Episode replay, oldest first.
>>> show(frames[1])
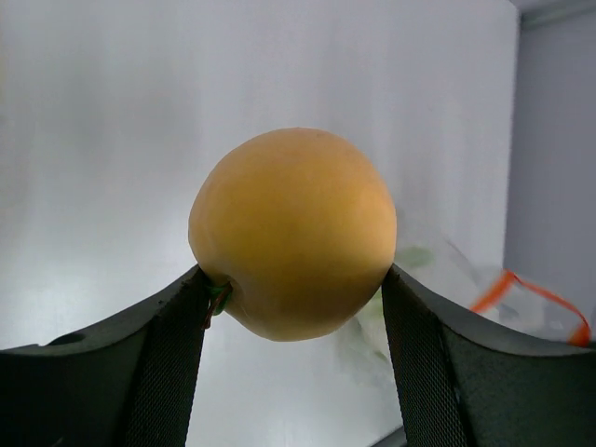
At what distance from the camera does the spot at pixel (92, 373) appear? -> The depth is 2.5 inches.
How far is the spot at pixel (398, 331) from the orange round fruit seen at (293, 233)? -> 2.0 inches
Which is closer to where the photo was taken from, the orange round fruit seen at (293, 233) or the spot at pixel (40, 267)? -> The orange round fruit seen at (293, 233) sits closer.
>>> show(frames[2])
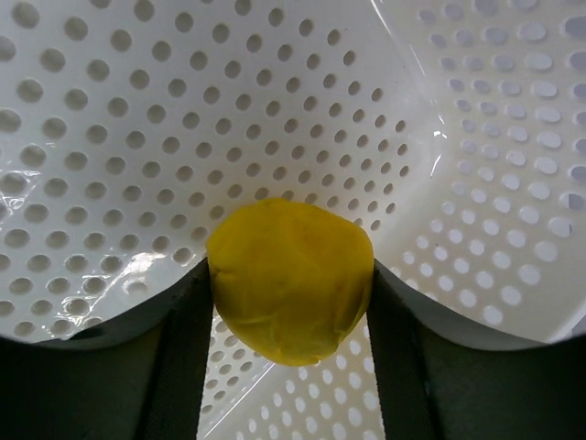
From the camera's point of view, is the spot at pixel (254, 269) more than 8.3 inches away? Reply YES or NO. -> NO.
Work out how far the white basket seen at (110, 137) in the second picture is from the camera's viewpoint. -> Maybe 4.7 inches.
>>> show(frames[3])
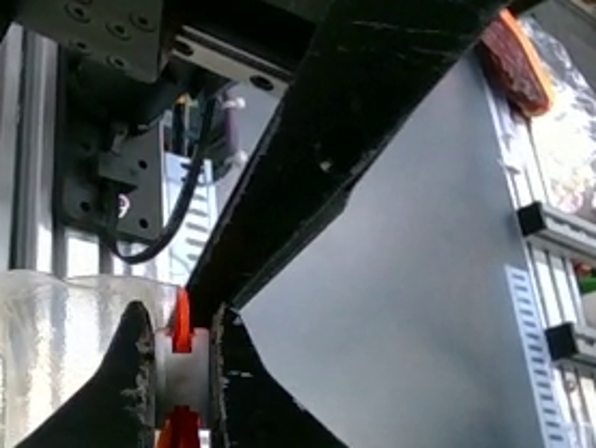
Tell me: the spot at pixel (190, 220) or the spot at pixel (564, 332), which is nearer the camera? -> It's the spot at pixel (190, 220).
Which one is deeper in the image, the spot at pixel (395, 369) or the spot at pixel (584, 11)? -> That's the spot at pixel (584, 11).
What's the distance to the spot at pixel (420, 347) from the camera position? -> Estimated at 25.2 inches.
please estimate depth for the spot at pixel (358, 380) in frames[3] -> Its depth is about 22.7 inches.
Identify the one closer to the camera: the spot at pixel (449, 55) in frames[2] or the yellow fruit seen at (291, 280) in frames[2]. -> The yellow fruit seen at (291, 280) in frames[2], by the look of it.
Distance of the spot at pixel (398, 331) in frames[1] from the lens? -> Close to 4.9 inches.
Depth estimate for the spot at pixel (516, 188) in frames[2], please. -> Somewhere near 6.2 inches.
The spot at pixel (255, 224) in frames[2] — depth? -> The spot at pixel (255, 224) in frames[2] sits about 4.9 inches away.
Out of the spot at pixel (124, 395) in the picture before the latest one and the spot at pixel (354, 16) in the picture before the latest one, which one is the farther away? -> The spot at pixel (354, 16) in the picture before the latest one is the more distant one.
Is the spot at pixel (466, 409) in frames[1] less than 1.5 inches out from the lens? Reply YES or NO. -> NO.
